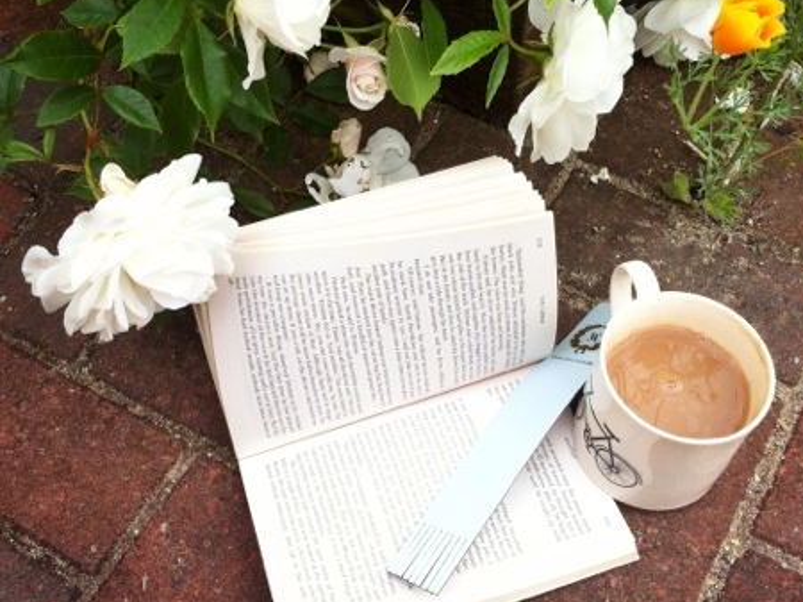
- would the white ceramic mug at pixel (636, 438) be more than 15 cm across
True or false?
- false
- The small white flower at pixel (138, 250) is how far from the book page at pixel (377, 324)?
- Close to 13.5 cm.
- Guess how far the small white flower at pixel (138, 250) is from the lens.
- Depth: 69.1 cm.
